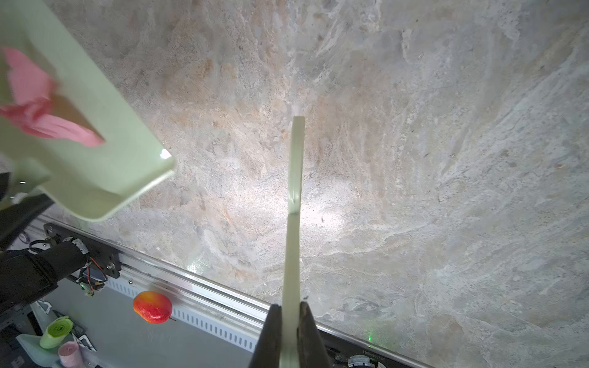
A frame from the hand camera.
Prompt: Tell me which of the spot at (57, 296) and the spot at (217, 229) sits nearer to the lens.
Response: The spot at (217, 229)

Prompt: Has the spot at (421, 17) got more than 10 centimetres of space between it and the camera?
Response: Yes

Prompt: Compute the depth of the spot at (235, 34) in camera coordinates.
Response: Approximately 23.1 centimetres

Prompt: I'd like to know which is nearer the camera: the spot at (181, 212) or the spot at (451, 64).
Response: The spot at (451, 64)

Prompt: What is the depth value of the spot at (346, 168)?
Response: Approximately 24.5 centimetres

